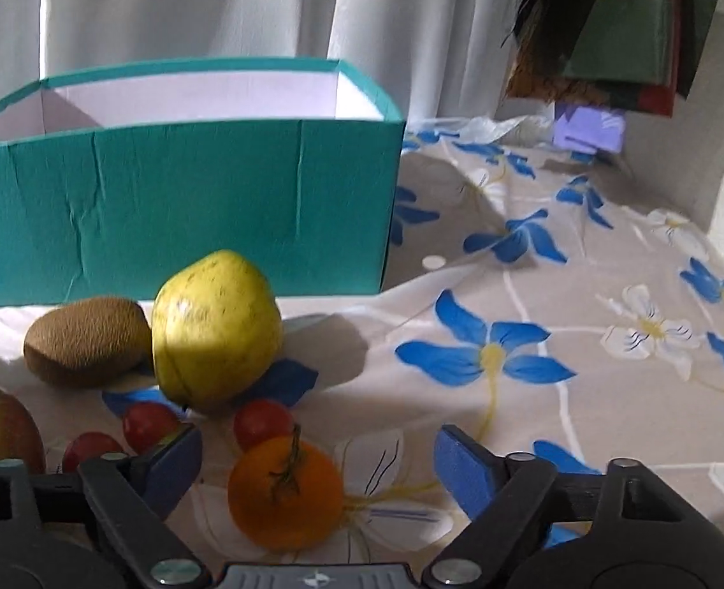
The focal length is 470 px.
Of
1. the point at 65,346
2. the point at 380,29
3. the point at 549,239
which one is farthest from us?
the point at 380,29

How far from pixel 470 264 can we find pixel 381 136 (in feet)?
0.397

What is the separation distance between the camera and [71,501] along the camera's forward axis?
71 mm

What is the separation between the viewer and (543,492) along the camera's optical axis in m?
0.077

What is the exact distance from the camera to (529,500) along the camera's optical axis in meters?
0.074

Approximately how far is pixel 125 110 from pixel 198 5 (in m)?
0.181

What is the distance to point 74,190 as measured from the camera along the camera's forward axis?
20.9 cm

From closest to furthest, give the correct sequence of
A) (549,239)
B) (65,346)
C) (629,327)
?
(65,346)
(629,327)
(549,239)

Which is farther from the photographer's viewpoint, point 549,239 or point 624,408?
point 549,239

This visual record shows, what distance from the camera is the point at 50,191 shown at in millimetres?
205

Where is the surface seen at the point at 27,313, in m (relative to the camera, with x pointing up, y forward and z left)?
(-0.009, 0.239, 0.203)

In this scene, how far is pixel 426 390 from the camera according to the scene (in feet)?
0.766

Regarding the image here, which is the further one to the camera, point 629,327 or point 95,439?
point 629,327

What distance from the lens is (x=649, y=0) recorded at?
0.272m

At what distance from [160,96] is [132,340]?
0.267m

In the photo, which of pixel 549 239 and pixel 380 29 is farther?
pixel 380 29

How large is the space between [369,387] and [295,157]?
119mm

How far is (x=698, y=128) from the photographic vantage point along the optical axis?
445 millimetres

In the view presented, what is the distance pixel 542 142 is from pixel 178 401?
597mm

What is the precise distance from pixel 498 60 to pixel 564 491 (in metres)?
0.612

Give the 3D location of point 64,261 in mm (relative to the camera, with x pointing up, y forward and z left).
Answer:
(21, 231, 168)

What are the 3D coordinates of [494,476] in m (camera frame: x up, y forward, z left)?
(-0.038, 0.094, -0.029)

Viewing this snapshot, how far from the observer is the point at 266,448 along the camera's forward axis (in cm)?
15.8
